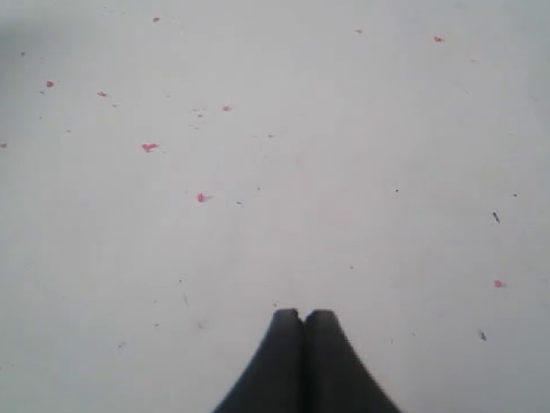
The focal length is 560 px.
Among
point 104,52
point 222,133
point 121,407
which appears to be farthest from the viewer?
point 104,52

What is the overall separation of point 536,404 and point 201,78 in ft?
1.003

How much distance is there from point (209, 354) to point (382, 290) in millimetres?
90

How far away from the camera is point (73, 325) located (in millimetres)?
283

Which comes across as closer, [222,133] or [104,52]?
[222,133]

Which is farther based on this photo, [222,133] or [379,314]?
[222,133]

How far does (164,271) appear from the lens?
0.984 ft

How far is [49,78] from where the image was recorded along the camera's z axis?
43.5 cm

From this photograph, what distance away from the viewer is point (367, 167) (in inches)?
13.49

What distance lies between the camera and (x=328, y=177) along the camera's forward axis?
0.339 m

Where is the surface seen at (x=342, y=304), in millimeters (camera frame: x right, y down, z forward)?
(33, 49, 277)

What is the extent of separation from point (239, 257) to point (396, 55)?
221 mm

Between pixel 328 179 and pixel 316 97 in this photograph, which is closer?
pixel 328 179

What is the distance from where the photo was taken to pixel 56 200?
342 mm

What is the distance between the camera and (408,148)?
35.2 centimetres

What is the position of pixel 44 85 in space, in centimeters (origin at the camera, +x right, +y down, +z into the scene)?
(-17.2, -9.0, 42.9)

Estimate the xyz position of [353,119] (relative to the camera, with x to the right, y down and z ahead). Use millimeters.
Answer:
(53, -59, 376)

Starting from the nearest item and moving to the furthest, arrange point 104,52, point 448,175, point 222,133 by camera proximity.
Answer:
point 448,175 → point 222,133 → point 104,52

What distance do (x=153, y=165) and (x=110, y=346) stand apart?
0.125 m

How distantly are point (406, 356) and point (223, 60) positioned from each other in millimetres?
276

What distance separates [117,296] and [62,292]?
2.9cm

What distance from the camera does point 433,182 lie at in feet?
1.081

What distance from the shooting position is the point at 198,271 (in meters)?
0.298
